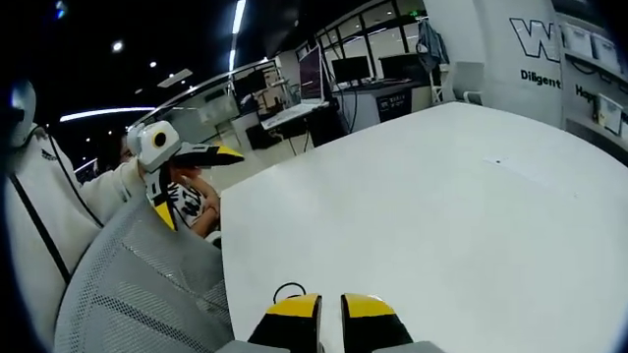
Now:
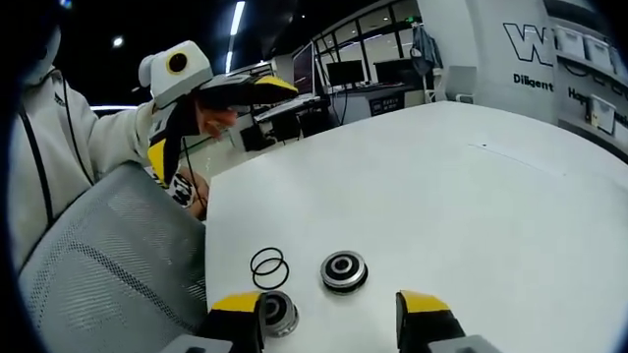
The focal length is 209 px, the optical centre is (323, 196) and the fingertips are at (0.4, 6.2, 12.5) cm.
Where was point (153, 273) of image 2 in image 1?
[178, 311]
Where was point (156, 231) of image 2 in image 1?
[174, 265]
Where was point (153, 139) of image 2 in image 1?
[155, 200]
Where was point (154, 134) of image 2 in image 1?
[154, 196]
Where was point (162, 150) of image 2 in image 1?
[167, 209]
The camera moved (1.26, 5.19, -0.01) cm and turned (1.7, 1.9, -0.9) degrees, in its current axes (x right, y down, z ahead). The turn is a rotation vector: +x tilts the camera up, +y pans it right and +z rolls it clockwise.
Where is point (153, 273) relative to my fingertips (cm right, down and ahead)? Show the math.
Match in image 1: (178, 311)
Lens distortion: too large to triangulate
Depth ≈ 17.2 cm
Right of the camera ≈ -20.1 cm
Down from the camera ≈ 9.1 cm
Offset = (right, down, depth) − fingertips = (-20.1, 9.1, 17.2) − (0.4, 6.2, 12.5) = (-20.5, 2.9, 4.7) cm
Is that point where the fingertips would close? no
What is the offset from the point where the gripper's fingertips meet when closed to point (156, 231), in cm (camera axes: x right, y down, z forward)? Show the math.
Match in image 1: (174, 265)
Lens distortion: too large to triangulate
Depth ≈ 22.3 cm
Right of the camera ≈ -23.7 cm
Down from the camera ≈ 5.0 cm
Offset = (right, down, depth) − fingertips = (-23.7, 5.0, 22.3) − (0.4, 6.2, 12.5) = (-24.1, -1.2, 9.8) cm
Is that point where the fingertips would close? no
